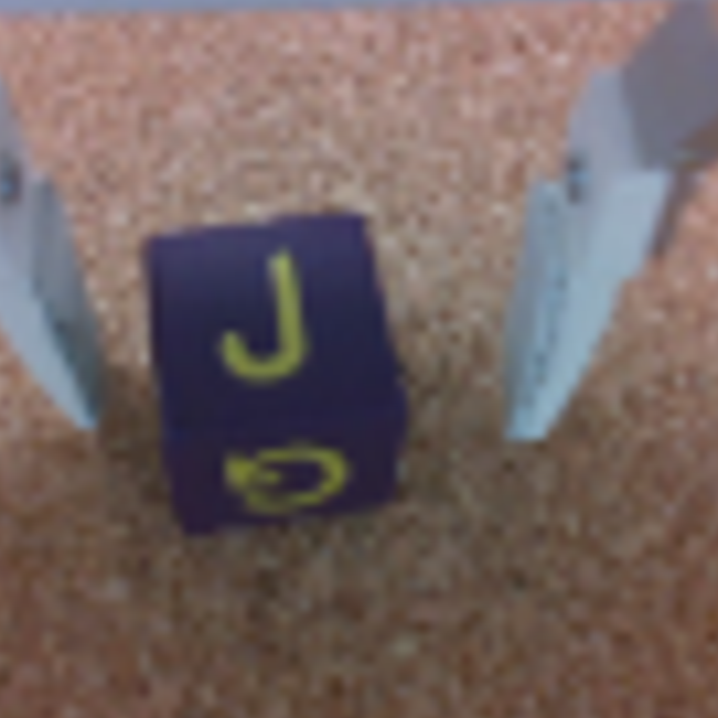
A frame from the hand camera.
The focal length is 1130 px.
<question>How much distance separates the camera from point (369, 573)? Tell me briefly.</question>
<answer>Somewhere near 18cm.</answer>
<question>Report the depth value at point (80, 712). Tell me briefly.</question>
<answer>About 17cm from the camera.</answer>
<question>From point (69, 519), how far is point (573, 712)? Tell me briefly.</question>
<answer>Roughly 8cm in a straight line.</answer>
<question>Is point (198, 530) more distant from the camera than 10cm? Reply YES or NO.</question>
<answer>YES.</answer>
